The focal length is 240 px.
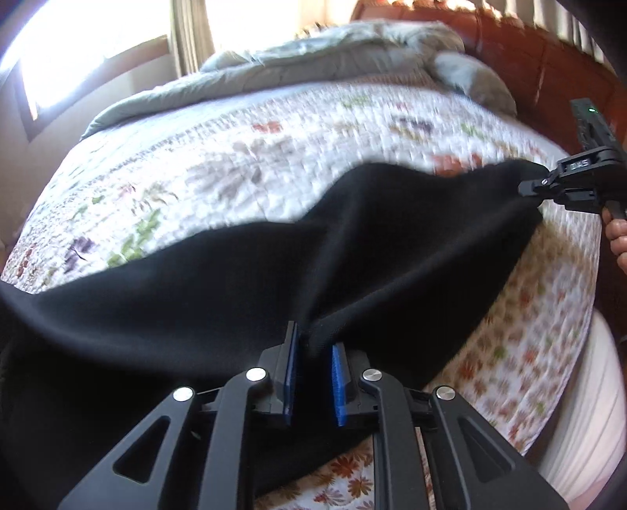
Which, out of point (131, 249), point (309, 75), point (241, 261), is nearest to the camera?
point (241, 261)

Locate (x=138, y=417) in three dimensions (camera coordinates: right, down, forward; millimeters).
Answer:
(-116, 100, 104)

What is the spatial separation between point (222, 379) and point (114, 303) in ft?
0.346

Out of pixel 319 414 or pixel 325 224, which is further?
pixel 325 224

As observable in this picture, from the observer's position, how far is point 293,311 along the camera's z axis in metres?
0.136

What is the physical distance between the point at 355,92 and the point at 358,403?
68.2 cm

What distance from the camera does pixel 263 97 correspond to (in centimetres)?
59.0

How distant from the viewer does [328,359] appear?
0.343 ft

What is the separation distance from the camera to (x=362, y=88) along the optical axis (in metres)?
0.544

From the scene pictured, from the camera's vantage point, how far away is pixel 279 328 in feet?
0.433

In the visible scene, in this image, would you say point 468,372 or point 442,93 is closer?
point 468,372

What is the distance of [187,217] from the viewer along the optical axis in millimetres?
225

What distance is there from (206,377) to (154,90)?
3.989 feet

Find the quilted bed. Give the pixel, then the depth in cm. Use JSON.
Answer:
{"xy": [220, 165], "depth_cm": 28.8}

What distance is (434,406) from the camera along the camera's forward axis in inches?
2.40

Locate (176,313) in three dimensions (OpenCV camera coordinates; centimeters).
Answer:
(-8.7, 3.0, 13.4)

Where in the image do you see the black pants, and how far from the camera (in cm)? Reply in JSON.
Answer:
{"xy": [392, 251], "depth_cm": 15.4}

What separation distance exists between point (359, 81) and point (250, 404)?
84.5 centimetres

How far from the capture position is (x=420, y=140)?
313 millimetres
